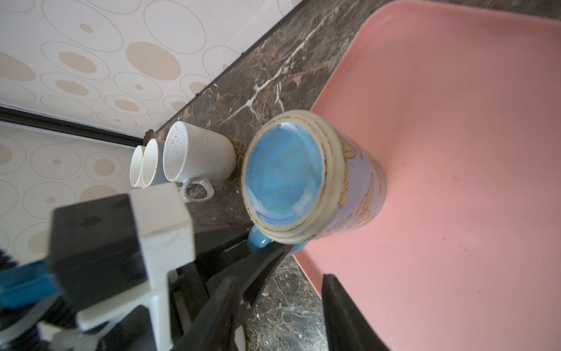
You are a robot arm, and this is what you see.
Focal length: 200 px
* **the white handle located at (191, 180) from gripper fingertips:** 252 millimetres.
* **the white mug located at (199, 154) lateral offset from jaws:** 117 millimetres to the left.
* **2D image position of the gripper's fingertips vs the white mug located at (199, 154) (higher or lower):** Lower.
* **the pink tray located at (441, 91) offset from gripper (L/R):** 143 millimetres to the right.
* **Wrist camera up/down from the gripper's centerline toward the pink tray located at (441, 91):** Up.
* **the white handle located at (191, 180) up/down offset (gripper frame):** 58 millimetres down.
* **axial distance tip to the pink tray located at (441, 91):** 119 millimetres.
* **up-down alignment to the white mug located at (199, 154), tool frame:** 21 millimetres down.
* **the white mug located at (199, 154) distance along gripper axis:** 214 millimetres.
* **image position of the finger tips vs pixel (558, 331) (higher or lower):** Higher.
